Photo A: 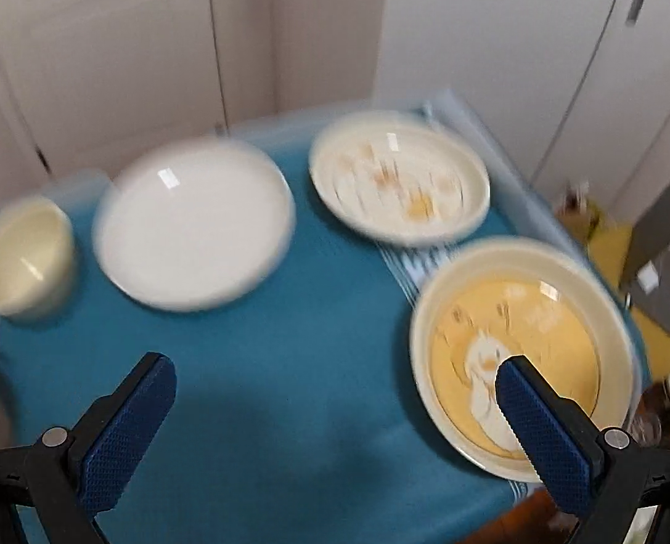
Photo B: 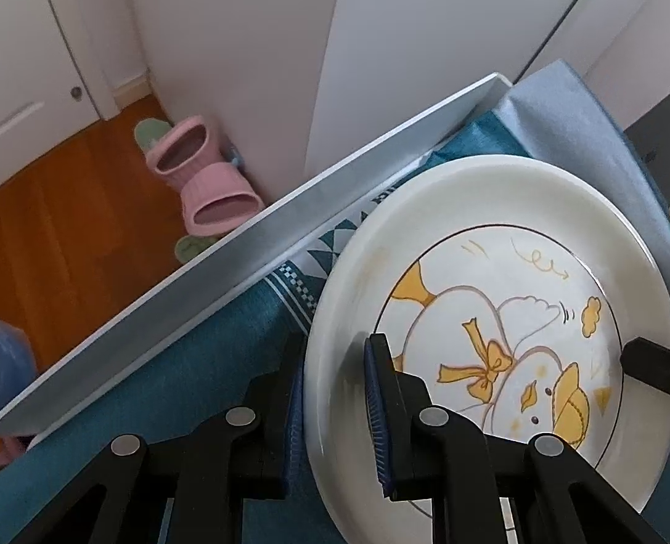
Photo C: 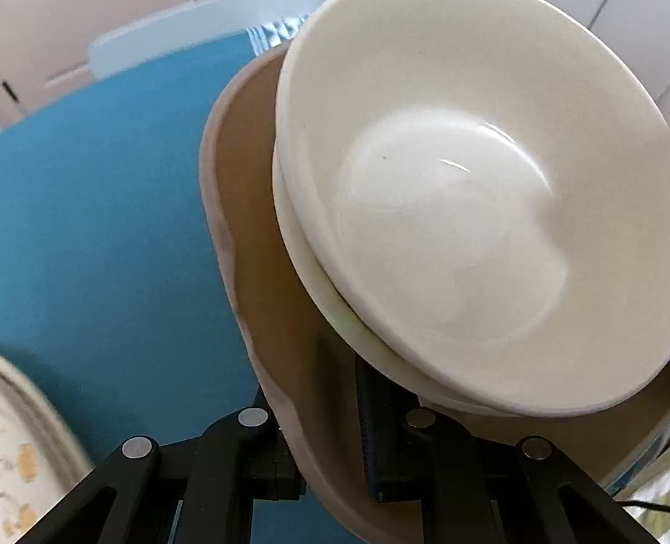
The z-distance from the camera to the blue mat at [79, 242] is 17 centimeters.
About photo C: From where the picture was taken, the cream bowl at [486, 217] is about 11 centimeters away.
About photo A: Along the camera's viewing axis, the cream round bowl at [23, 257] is 28 centimeters out.
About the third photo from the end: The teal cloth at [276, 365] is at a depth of 30 centimeters.
